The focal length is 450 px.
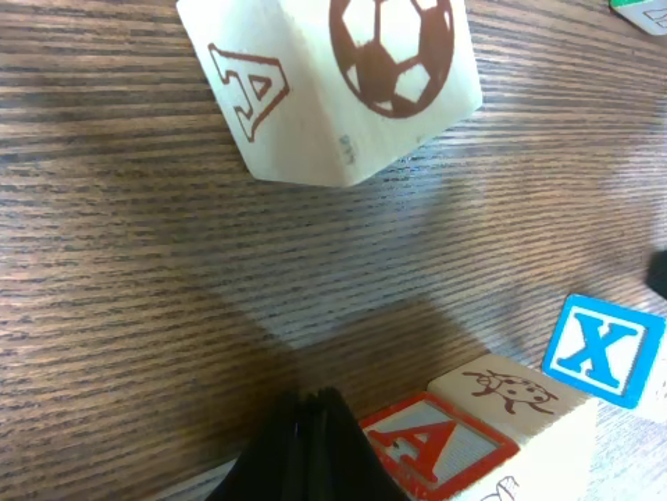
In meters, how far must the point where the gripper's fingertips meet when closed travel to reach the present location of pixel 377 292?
0.032

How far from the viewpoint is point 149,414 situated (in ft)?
0.262

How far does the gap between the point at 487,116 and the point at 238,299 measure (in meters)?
0.079

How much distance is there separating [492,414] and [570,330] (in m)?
0.062

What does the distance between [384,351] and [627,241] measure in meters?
0.127

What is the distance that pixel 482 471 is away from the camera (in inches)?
3.70

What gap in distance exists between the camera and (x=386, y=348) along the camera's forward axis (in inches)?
4.45

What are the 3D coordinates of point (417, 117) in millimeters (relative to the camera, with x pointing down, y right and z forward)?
(-18, 12, 63)

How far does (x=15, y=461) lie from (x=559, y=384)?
122 mm

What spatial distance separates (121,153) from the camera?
6.9 centimetres

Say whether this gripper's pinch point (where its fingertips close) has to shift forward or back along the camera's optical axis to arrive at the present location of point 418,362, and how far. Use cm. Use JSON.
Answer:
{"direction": "forward", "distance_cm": 2.6}

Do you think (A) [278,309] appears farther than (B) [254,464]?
Yes

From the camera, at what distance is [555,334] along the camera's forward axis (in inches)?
6.21

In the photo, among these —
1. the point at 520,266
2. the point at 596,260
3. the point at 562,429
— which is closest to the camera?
the point at 562,429

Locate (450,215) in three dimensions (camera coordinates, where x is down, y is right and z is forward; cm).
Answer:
(-0.9, 3.0, 11.7)

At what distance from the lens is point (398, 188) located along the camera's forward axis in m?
0.105

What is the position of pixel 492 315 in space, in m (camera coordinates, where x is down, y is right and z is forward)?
(0.019, 0.047, 0.137)

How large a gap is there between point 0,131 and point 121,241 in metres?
0.022

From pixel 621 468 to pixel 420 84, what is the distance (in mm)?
248

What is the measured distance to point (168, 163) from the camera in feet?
0.243

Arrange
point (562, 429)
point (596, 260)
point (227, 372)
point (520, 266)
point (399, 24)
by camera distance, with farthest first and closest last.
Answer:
point (596, 260) > point (520, 266) > point (562, 429) > point (227, 372) > point (399, 24)

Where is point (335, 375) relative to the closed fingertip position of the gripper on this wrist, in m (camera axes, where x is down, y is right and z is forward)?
(-0.005, 0.006, 0.010)

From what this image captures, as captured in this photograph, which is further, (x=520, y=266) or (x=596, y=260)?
(x=596, y=260)

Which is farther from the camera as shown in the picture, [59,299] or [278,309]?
[278,309]

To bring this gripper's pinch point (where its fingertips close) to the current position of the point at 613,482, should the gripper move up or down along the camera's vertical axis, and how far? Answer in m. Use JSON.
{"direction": "down", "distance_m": 0.079}

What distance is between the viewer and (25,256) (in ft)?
0.211

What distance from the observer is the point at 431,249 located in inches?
4.55
